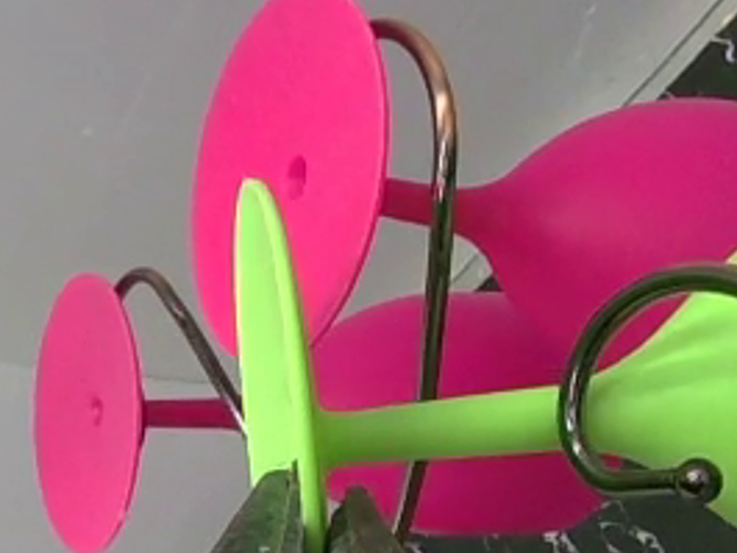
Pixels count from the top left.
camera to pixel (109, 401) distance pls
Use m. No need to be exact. 0.27 metres
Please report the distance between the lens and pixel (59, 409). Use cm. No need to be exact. 30 centimetres
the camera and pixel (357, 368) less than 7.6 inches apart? Nope
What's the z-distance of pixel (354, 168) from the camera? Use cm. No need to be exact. 20 centimetres
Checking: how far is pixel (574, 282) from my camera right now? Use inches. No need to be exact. 10 inches
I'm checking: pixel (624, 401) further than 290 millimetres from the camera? Nope
